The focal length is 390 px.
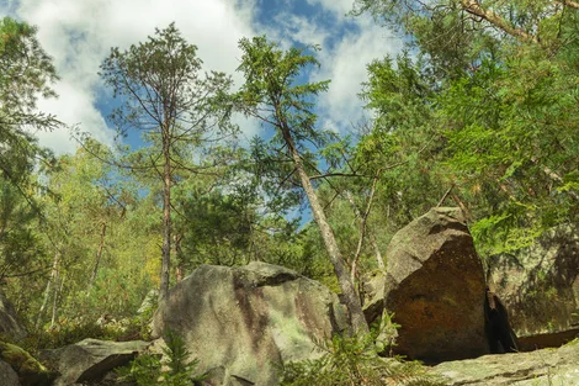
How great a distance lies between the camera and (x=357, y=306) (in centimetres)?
994

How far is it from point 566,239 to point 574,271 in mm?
690

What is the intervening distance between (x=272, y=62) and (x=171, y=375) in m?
9.36

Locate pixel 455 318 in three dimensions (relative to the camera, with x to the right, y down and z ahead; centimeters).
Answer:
(381, 291, 934)

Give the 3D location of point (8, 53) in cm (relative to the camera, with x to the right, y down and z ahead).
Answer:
(-793, -392, 1054)

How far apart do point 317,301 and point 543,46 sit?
7.57 meters

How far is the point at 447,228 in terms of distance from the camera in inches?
368

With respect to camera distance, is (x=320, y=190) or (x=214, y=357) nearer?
(x=214, y=357)

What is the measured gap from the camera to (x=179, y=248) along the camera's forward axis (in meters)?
16.0

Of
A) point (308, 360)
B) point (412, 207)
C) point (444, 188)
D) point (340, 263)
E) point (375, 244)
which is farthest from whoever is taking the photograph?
point (375, 244)

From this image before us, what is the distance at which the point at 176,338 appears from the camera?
6.24 meters

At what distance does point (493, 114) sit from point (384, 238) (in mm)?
14405

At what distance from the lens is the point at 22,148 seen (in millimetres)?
9424

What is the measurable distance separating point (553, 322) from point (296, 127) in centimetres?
851

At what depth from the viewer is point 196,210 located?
1379cm

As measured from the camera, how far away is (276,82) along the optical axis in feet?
40.3

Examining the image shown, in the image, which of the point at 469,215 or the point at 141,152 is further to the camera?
the point at 141,152

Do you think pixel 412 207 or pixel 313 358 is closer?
pixel 313 358

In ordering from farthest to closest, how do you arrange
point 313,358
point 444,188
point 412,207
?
1. point 412,207
2. point 444,188
3. point 313,358

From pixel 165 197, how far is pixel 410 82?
33.6 ft

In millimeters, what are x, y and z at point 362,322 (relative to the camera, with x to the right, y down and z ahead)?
(1783, 3186, 9777)

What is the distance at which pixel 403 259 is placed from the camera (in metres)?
9.52

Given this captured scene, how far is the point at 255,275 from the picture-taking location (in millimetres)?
9798
